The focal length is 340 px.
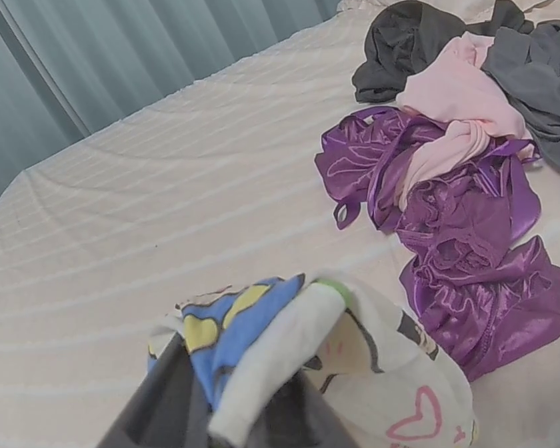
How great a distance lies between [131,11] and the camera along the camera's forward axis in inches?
45.08

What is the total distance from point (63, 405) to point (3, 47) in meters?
1.587

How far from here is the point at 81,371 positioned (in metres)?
0.396

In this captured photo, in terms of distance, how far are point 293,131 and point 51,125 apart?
140.5 centimetres

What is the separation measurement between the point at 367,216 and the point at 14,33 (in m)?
1.640

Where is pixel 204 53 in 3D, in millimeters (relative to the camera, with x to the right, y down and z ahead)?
(-309, -716, 1314)

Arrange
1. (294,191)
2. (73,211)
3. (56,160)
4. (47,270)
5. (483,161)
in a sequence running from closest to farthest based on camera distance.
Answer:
(483,161), (294,191), (47,270), (73,211), (56,160)

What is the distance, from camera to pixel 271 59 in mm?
944

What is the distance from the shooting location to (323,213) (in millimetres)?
449

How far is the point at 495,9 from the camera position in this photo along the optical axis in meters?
0.461

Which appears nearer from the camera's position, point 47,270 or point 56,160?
point 47,270

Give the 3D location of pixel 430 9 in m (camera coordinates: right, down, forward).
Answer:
(0.248, -0.314, 0.455)

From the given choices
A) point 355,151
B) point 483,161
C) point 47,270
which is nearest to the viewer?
point 483,161

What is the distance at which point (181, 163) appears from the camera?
0.701 metres

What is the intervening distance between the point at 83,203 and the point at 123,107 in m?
0.855

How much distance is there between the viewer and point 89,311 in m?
0.475

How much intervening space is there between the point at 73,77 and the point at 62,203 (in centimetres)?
83.8

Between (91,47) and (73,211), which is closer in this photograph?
(73,211)

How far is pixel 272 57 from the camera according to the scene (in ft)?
3.119

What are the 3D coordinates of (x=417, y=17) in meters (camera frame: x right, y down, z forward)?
(0.239, -0.320, 0.488)

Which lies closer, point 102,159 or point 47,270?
point 47,270

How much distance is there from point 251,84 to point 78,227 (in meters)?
0.563

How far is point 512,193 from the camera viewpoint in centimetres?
31.1
